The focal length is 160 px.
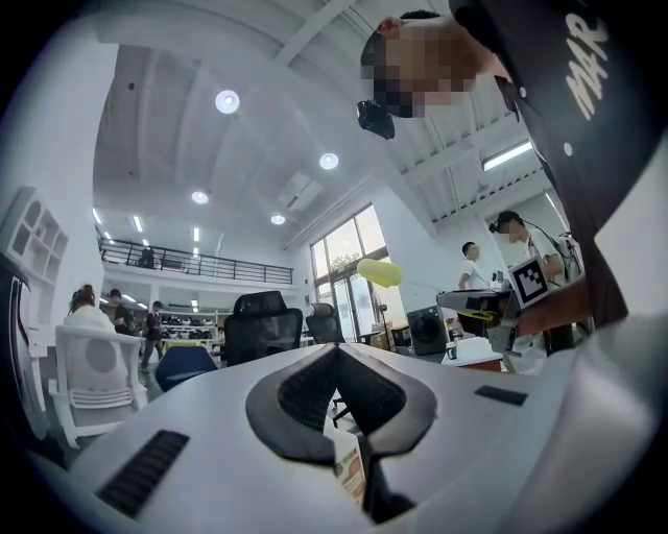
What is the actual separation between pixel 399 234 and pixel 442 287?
169.2 cm

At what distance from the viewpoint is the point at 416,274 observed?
3.434 m

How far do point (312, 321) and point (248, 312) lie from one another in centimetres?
62.5

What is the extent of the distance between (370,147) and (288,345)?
1.754 metres

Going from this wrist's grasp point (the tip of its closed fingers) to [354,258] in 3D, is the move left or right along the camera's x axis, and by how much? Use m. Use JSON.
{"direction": "right", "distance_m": 0.600}

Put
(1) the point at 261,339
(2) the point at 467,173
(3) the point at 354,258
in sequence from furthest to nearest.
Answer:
(3) the point at 354,258 > (2) the point at 467,173 > (1) the point at 261,339

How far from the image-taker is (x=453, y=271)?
2.871m

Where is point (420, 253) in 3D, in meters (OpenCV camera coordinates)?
(1.996, -0.309, 3.441)

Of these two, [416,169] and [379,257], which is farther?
[379,257]

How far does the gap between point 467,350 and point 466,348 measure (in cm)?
7.3

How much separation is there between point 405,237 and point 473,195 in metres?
1.824

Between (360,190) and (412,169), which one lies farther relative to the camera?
(360,190)

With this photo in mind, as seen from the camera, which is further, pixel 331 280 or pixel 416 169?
pixel 331 280

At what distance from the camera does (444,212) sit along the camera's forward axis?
271.8 cm

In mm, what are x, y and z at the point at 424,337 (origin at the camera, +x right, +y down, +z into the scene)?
(1614, 1281, 2499)

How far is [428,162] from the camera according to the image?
1.601 meters

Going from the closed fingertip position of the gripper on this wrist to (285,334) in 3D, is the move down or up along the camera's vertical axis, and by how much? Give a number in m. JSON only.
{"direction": "down", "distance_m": 0.356}

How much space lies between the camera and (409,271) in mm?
3569

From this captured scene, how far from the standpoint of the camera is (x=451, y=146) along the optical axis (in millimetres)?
1341

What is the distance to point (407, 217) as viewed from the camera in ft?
12.335

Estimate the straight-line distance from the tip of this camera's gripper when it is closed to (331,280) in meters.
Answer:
5.505

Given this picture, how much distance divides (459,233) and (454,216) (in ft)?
1.323

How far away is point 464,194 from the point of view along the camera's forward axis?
216.4 cm

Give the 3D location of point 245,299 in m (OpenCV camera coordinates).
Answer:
(-0.573, 0.211, 0.919)

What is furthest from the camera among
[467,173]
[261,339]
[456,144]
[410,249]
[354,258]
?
[354,258]

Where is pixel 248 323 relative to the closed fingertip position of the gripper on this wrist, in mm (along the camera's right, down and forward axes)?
(-537, 296, 755)

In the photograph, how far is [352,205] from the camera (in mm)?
5070
